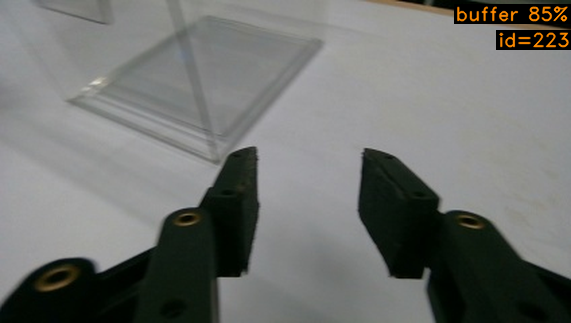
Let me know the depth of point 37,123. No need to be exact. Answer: about 9 inches
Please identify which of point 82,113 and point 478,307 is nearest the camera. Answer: point 478,307
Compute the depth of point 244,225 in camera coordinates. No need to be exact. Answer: about 3 inches
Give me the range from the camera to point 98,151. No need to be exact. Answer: about 8 inches
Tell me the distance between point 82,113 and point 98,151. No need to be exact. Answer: about 2 inches
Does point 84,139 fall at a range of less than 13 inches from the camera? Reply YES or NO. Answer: YES
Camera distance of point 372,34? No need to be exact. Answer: about 12 inches
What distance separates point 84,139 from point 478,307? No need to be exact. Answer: about 10 inches
